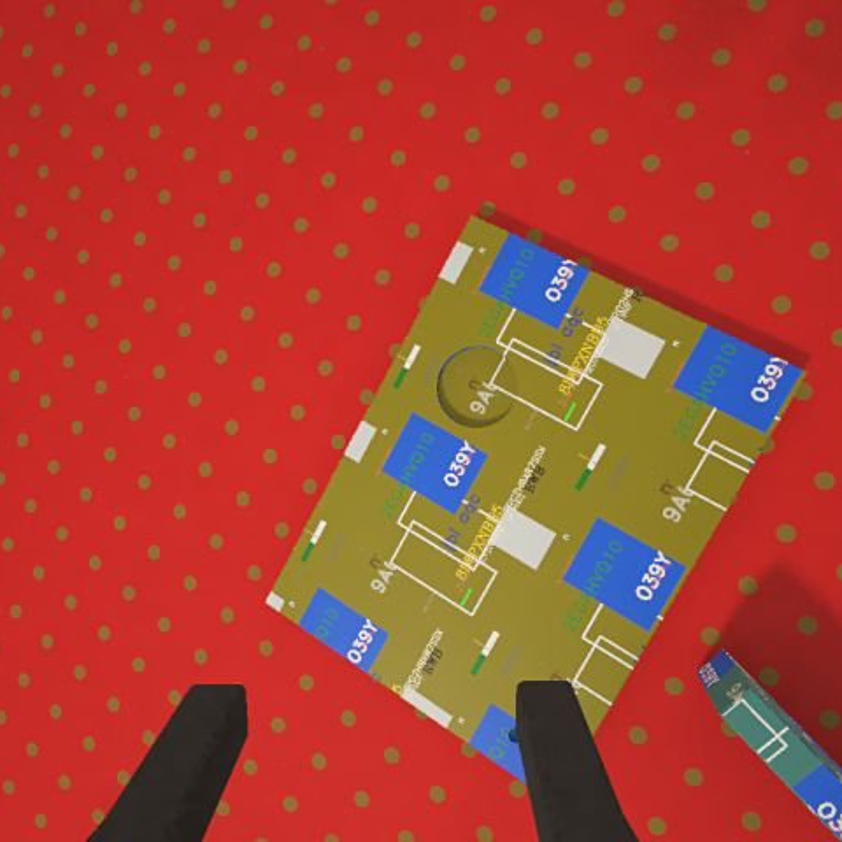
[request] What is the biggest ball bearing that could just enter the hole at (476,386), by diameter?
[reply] Approximately 1.4 inches.
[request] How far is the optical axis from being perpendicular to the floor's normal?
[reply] Approximately 75 degrees.
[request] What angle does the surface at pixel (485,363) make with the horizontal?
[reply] Approximately 0 degrees.
